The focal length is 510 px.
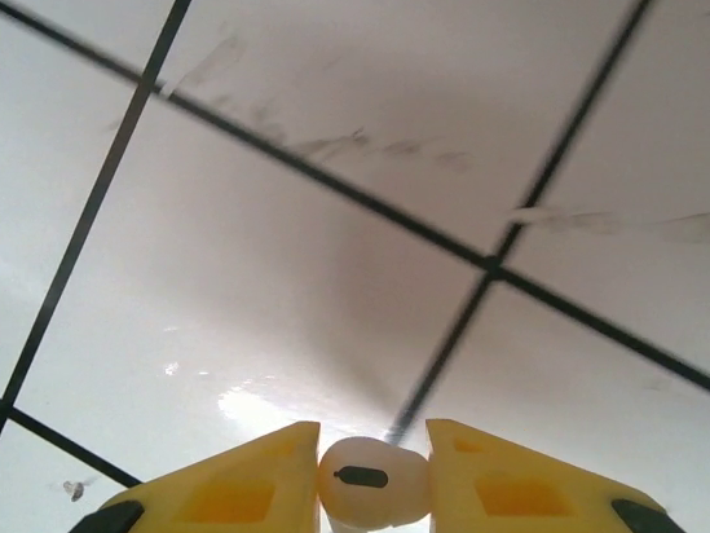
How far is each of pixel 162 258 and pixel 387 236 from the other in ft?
0.196

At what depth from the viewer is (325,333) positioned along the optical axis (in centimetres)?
13.2

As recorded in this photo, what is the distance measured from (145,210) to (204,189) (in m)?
0.017

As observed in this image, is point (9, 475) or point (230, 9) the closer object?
point (230, 9)

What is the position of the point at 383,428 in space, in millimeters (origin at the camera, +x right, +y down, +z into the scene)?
(7, 42, 133)

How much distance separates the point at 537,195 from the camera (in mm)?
122

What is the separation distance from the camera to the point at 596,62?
0.117 metres

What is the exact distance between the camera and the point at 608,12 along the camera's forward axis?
115mm

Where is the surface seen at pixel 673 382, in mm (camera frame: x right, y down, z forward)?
(77, 28, 122)

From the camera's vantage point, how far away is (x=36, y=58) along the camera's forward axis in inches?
5.25

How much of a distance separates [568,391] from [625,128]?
6.5 centimetres

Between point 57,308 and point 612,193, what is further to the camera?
point 57,308

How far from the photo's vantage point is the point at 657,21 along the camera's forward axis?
0.374ft

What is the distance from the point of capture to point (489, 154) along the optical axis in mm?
122

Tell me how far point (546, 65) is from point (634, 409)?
86 mm

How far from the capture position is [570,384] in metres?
0.126

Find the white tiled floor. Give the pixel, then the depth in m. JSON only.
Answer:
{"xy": [338, 203], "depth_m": 0.128}
